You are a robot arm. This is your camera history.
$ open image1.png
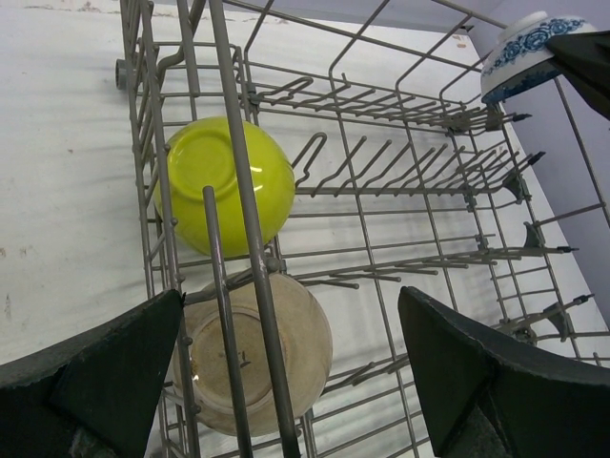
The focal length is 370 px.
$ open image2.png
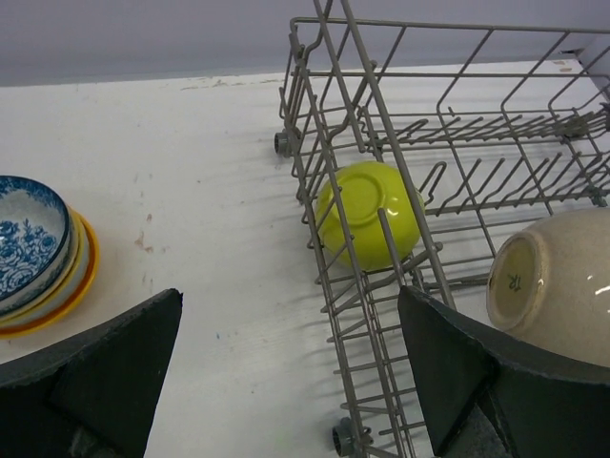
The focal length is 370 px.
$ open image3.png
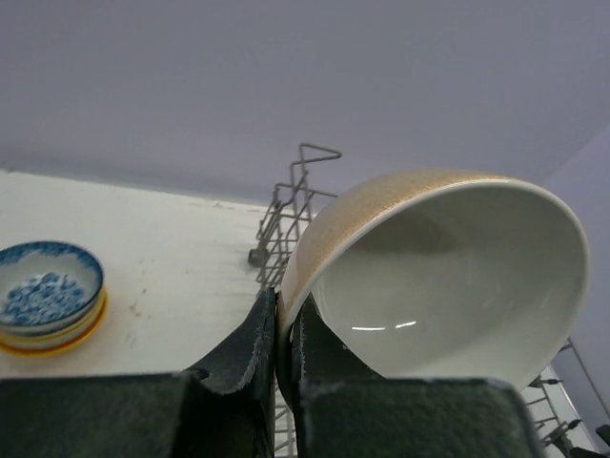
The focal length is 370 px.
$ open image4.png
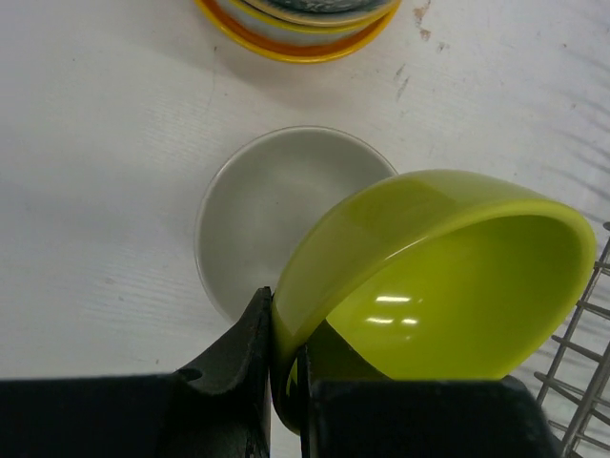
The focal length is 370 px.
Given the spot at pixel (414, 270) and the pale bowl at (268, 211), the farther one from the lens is the pale bowl at (268, 211).
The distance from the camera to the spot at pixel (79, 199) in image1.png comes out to 304 mm.
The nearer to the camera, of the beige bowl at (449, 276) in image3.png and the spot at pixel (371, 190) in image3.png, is the spot at pixel (371, 190) in image3.png.
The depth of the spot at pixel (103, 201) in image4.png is 226 mm.
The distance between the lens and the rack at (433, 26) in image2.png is 382 mm.
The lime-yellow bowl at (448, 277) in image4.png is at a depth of 161 mm.
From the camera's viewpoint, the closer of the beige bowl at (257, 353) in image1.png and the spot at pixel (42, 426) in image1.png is the spot at pixel (42, 426) in image1.png.
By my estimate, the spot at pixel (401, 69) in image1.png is 545 mm from the camera.
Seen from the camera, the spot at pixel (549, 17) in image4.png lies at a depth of 273 mm.
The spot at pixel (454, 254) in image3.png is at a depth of 176 mm.
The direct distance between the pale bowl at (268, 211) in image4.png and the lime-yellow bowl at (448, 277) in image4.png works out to 127 mm.
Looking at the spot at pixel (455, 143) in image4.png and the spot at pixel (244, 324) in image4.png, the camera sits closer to the spot at pixel (244, 324) in image4.png.
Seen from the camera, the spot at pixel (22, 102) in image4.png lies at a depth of 213 mm.
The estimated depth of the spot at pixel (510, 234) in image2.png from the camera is 485 mm.
